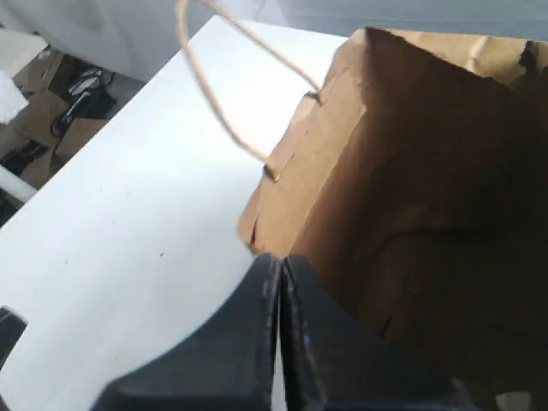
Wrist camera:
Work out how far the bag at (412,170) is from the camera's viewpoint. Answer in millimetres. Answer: 384 mm
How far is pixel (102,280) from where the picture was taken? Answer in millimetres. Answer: 566 mm
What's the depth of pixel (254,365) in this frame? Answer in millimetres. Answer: 62 mm
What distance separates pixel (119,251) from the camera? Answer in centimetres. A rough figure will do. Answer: 59 cm
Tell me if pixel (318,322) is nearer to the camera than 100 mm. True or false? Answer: True
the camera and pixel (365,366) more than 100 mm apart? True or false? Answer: False
